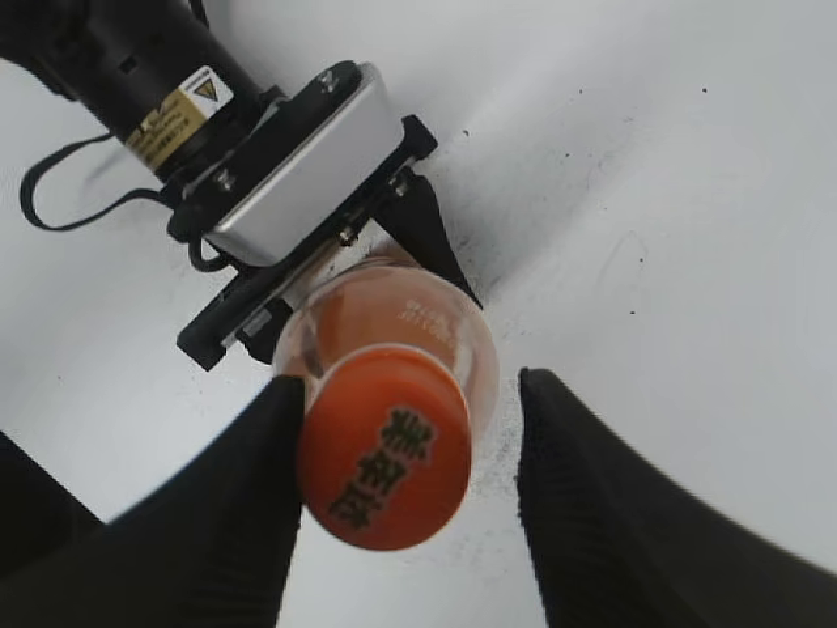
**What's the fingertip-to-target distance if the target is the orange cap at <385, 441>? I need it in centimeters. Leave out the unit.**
2.0

